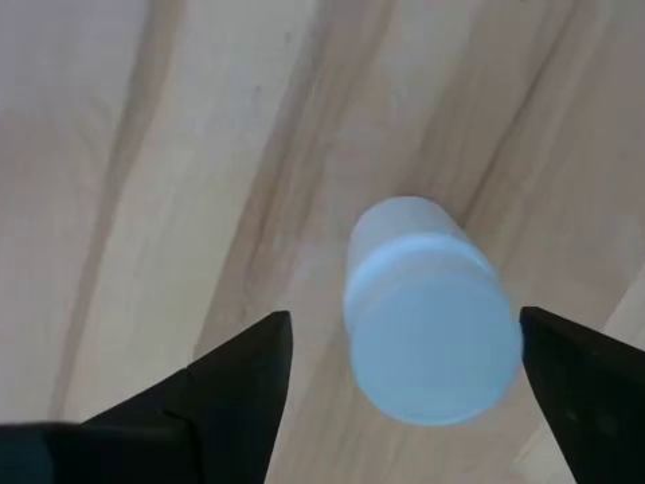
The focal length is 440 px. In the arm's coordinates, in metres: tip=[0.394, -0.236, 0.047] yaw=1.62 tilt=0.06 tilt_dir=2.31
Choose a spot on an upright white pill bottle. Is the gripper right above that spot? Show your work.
Upright white pill bottle: at (429, 316)
Going straight down, the gripper lands at: (402, 322)
Error right in the picture ≈ 0.003 m
Error up in the picture ≈ 0.012 m
Picture right, in the arm's axes = (cos(yaw), sin(yaw)) = (cos(1.62), sin(1.62)) = (-0.049, 0.999)
Picture up, in the arm's axes = (-sin(yaw), cos(yaw)) = (-0.999, -0.049)
Move = error right × picture right + error up × picture up = 0.003 × (-0.049, 0.999) + 0.012 × (-0.999, -0.049) = (-0.012, 0.002) m
New position = tip + move = (0.394, -0.236) + (-0.012, 0.002) = (0.382, -0.234) m
Distance to move = √((-0.012)² + 0.002²) = 0.012 m
Lined up (within 0.02 m)? 0.012 < 0.02, so yes
